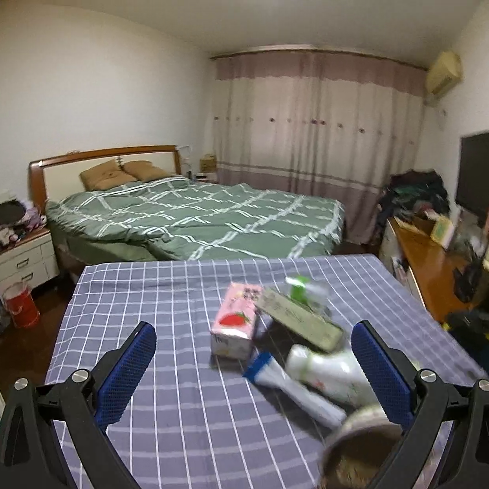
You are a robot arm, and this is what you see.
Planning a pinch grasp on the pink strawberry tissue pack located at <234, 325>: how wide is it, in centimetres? 4.9 centimetres
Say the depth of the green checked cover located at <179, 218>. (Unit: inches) 53.2 inches
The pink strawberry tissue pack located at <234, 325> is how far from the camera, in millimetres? 283 millimetres
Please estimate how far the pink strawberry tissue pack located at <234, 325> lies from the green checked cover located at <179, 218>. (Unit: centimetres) 118.0 centimetres
